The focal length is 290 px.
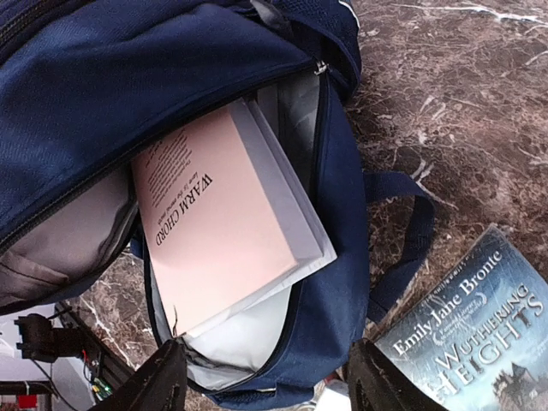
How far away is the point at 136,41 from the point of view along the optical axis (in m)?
0.091

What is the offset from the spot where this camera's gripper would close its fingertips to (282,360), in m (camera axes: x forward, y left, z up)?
(0.083, -0.011, -0.050)

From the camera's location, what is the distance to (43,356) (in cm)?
38.2

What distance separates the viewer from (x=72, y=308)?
55.2 centimetres

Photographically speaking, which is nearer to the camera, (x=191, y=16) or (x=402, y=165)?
(x=191, y=16)

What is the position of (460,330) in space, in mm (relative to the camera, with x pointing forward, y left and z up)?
(181, -152, -97)

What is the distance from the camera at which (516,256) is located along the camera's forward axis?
0.561 ft

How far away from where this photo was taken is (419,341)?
0.197 m

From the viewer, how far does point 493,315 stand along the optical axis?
0.169 meters

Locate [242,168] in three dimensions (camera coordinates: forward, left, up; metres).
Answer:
(0.180, 0.015, 0.023)

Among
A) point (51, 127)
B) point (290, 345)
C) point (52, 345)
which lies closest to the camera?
point (51, 127)

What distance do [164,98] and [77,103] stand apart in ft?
0.112

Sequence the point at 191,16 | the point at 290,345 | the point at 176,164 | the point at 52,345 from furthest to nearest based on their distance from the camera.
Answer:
the point at 52,345 > the point at 176,164 > the point at 290,345 > the point at 191,16

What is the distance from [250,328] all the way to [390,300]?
0.438 feet

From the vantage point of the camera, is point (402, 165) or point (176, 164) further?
point (402, 165)

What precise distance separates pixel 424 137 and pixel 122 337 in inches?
20.59

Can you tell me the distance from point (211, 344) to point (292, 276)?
7.13 inches

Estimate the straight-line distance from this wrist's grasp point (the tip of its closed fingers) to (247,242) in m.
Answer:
0.086

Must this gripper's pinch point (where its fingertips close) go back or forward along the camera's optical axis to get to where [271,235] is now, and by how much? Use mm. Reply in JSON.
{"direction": "forward", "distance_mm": 68}

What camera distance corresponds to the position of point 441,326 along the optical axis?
7.53 inches

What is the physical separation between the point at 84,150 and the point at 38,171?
1.7 centimetres

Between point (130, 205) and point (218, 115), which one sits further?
point (130, 205)

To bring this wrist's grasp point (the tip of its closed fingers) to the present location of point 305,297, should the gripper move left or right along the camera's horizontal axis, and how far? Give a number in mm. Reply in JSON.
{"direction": "right", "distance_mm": 25}

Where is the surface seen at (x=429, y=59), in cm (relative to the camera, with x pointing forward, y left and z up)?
(26.6, -18.3, 16.4)

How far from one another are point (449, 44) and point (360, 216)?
24.9cm

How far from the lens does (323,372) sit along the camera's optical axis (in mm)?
191

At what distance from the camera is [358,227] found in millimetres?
193
